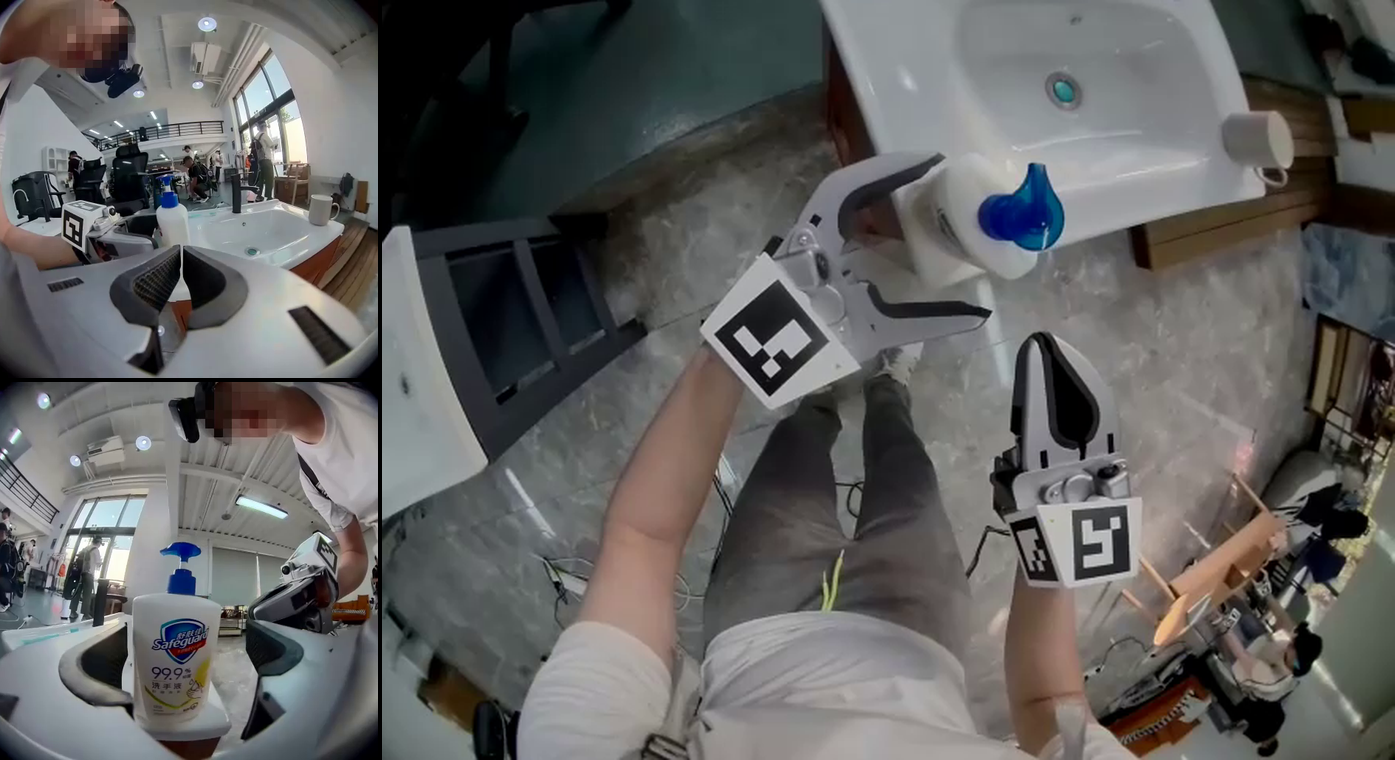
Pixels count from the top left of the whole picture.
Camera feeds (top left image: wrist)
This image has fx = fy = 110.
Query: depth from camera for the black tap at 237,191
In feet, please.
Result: 1.6
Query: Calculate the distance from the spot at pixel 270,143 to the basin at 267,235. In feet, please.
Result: 6.7
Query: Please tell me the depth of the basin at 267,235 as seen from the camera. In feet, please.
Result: 1.4
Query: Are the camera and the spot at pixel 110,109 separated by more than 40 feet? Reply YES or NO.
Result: NO
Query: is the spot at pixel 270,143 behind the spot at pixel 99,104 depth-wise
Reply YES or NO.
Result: NO
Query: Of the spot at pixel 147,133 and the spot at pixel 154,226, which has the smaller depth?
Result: spot at pixel 154,226
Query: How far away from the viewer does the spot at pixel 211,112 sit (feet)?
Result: 19.4
